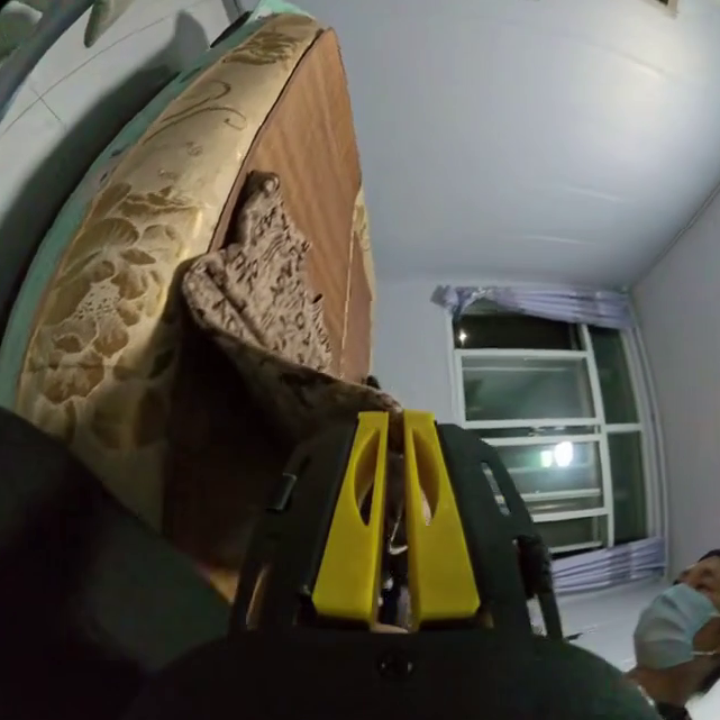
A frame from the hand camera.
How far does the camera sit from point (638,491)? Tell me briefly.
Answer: That's 229 cm.
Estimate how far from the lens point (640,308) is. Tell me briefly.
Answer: Roughly 277 cm from the viewpoint.
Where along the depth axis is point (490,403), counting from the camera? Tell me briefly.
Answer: 299 cm, roughly.
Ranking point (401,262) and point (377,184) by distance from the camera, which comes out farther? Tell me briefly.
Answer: Point (401,262), by depth.
